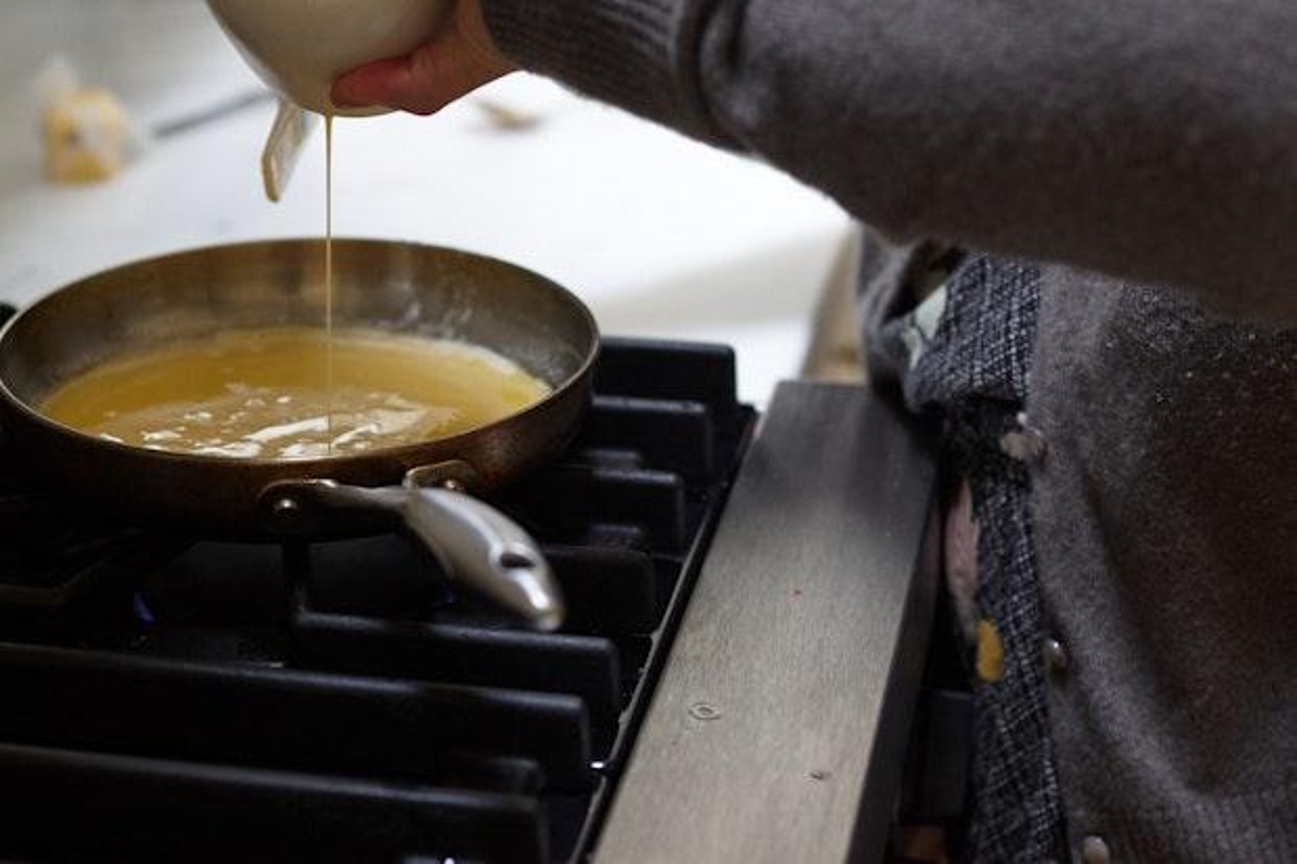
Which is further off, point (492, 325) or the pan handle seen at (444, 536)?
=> Point (492, 325) is deeper.
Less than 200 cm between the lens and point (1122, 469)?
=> Yes
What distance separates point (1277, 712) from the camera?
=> Depth: 112.3 cm.
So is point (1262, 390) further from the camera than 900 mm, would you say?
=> Yes
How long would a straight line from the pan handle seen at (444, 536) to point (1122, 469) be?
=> Best guess: 33.2 cm.
